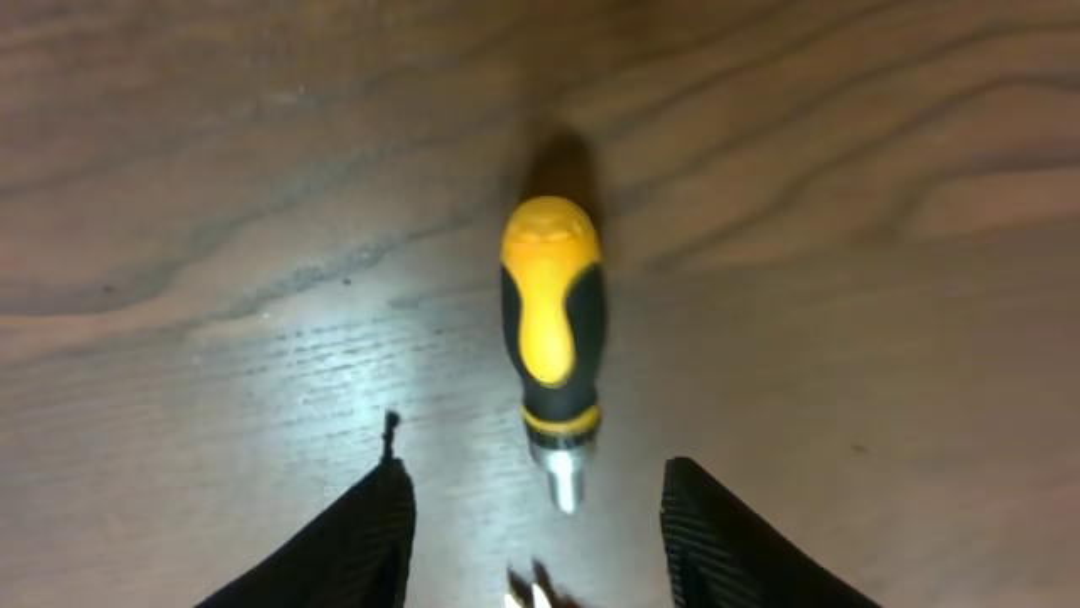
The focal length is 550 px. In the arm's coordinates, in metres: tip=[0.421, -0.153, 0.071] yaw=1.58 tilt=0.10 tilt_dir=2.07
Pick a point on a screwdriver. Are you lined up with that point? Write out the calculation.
Screwdriver: pixel (554, 338)
Going straight down, the gripper lands at: (516, 353)
Error right in the picture ~ 0.010 m
Error up in the picture ~ 0.006 m
Picture right, in the arm's axes = (cos(yaw), sin(yaw)) = (cos(1.58), sin(1.58)) = (-0.009, 1.000)
Picture up, in the arm's axes = (-sin(yaw), cos(yaw)) = (-1.000, -0.009)
Move = error right * picture right + error up * picture up = 0.010 * (-0.009, 1.000) + 0.006 * (-1.000, -0.009) = (-0.006, 0.010) m
Goal = tip + move = (0.421, -0.153) + (-0.006, 0.010) = (0.415, -0.143) m
Distance to move = sqrt((-0.006)**2 + 0.010**2) = 0.012 m
Lined up (within 0.02 m)? 0.012 < 0.02, so yes
